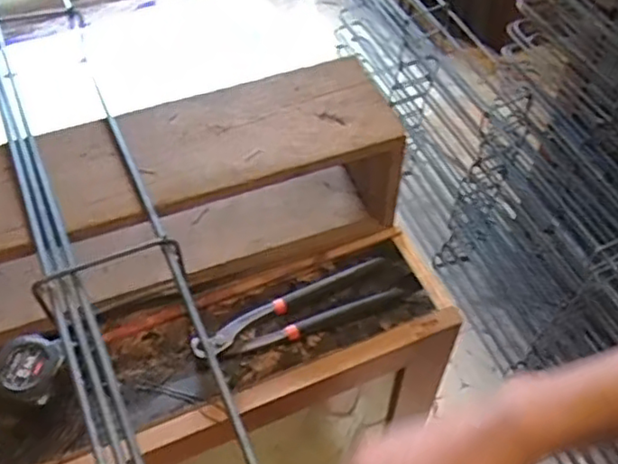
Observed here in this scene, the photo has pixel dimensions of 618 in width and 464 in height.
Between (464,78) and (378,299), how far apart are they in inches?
40.92

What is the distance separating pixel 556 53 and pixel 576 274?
469 mm

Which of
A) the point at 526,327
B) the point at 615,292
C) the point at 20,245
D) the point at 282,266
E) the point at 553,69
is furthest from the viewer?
the point at 526,327

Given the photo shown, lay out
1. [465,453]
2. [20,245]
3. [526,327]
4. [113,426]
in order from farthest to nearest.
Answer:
[526,327]
[20,245]
[113,426]
[465,453]

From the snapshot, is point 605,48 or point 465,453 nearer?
point 465,453

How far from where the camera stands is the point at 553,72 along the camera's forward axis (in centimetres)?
140.1

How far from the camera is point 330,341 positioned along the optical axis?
646 mm

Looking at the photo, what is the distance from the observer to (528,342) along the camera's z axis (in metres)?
1.51

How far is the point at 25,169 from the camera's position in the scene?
57.8 centimetres

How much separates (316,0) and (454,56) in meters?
1.41

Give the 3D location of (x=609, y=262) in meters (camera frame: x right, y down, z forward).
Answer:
(0.543, 0.055, 1.146)

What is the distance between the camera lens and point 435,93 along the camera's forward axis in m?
1.65

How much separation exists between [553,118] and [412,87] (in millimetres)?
452

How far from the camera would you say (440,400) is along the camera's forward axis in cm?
157.2

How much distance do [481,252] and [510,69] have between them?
472mm

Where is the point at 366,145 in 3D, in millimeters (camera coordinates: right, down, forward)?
(55, -82, 604)

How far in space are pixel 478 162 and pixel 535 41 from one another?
293mm

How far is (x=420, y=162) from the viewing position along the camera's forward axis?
1.89m

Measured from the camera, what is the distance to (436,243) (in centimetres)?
179.9

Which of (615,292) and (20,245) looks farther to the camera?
(615,292)

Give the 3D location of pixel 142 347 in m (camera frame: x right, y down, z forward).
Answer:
(-0.168, 0.116, 0.638)

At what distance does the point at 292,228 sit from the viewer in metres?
0.71

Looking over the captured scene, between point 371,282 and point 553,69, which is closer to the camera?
point 371,282
